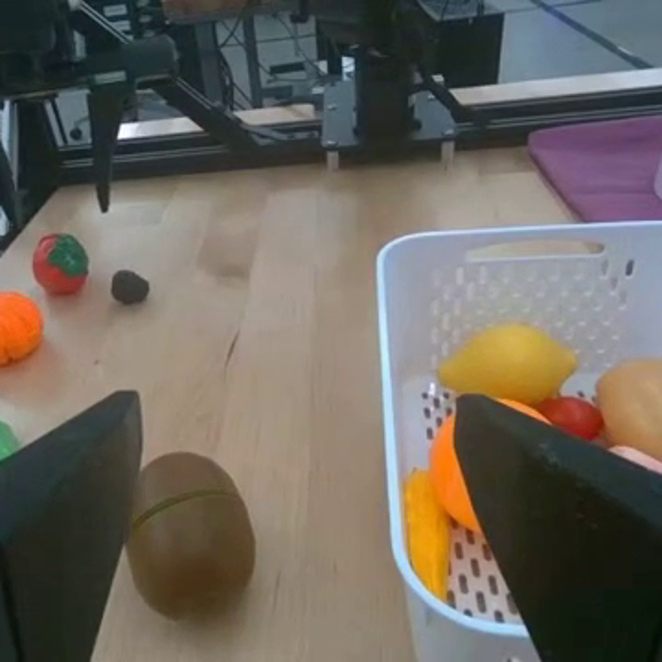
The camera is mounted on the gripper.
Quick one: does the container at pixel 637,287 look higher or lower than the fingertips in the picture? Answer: In the picture, the container at pixel 637,287 appears higher than the fingertips.
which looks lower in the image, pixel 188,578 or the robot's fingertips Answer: Pixel 188,578 is lower in the image.
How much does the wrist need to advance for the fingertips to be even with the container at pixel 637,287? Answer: Around 7.0 inches forward.
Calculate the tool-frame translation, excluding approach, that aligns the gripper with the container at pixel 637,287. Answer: Shift 6.9 inches right and 1.0 inches down.
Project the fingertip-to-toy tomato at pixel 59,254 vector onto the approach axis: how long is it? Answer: 13.1 inches along the approach axis.
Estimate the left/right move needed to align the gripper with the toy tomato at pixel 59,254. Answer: About 5.9 inches left.
